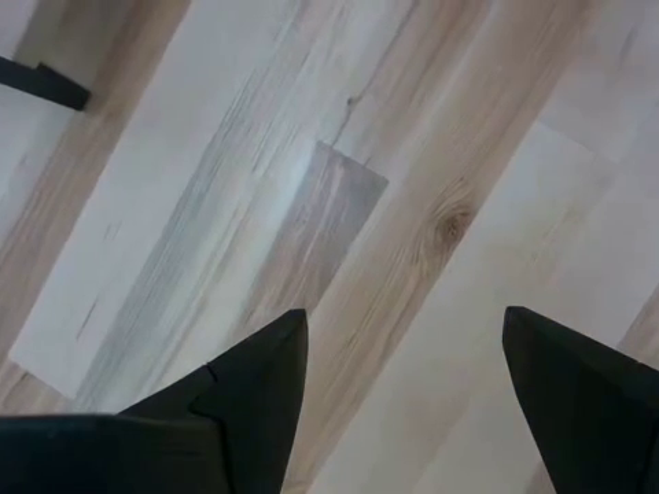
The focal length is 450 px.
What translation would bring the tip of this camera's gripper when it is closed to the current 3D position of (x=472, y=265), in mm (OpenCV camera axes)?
(50, -11, 99)

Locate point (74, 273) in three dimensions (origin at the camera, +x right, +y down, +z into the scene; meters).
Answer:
(-0.134, 0.014, 0.245)

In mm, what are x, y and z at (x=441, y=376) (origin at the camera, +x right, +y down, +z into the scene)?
(54, 63, 211)

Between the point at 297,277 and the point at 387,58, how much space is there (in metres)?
0.115

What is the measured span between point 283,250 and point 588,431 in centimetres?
17.0

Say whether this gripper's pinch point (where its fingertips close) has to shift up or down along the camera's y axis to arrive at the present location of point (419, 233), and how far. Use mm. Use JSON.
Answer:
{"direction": "up", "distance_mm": 26}

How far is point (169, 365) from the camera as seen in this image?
0.778 feet

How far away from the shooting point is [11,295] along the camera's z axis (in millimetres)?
252

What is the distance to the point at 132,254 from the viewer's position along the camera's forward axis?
23.9 cm

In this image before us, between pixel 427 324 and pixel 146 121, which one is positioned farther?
pixel 146 121

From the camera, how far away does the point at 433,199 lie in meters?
0.209

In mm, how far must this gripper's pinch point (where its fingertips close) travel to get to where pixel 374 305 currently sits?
108

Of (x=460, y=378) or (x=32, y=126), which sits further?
(x=32, y=126)

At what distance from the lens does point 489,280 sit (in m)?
0.206

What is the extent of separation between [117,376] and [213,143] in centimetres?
13.3

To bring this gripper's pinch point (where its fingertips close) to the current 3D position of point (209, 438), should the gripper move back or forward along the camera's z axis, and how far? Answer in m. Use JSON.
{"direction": "back", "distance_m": 0.052}

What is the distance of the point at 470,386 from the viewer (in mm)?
209

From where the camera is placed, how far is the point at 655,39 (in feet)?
0.620

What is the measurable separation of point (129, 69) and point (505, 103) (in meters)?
0.189

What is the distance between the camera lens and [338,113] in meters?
0.216

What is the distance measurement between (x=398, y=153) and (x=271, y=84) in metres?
0.072

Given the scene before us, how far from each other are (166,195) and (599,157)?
0.211m

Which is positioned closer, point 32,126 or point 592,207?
point 592,207

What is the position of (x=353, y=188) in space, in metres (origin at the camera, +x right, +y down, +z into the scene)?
(0.012, -0.028, 0.216)

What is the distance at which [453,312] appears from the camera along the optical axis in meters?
0.209
